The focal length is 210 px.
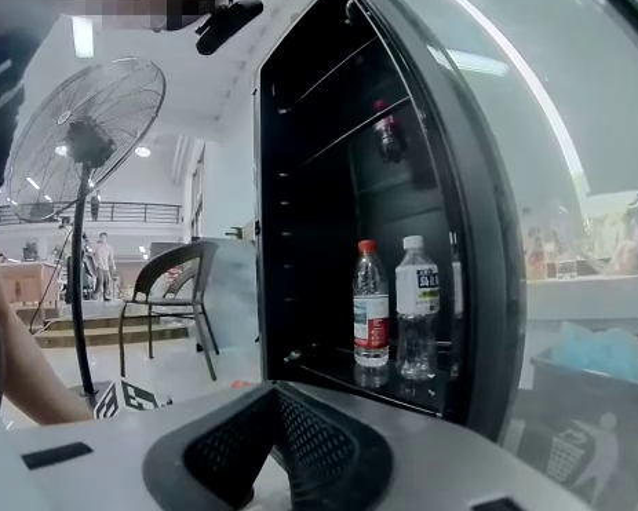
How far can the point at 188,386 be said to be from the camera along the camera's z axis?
0.668 meters

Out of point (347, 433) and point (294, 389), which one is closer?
point (347, 433)

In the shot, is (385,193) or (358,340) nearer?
(358,340)

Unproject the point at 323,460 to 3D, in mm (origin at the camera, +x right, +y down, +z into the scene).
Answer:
(6, 85, 63)

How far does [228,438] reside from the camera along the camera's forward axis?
5.9 centimetres

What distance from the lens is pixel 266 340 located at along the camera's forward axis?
382 millimetres

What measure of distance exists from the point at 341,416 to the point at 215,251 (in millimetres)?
1175

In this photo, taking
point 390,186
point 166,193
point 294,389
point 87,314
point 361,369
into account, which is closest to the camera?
point 294,389

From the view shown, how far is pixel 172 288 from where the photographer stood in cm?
112.9

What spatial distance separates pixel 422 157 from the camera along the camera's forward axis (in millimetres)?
483

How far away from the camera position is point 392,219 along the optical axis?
548 millimetres

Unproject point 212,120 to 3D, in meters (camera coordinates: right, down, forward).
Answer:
(-1.596, -2.247, 2.802)

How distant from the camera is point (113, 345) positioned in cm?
110.6

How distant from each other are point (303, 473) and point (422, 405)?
0.210 meters

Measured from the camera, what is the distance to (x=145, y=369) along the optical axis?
768 millimetres

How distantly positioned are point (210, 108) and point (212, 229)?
1915 mm

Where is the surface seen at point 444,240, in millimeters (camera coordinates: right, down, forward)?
(283, -38, 452)

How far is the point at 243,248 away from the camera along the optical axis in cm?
155.7

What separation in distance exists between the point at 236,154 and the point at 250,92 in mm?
829

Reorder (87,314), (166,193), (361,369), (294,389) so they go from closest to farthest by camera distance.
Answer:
1. (294,389)
2. (361,369)
3. (87,314)
4. (166,193)

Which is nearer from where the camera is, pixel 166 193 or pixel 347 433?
pixel 347 433

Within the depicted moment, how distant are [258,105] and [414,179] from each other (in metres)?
0.431
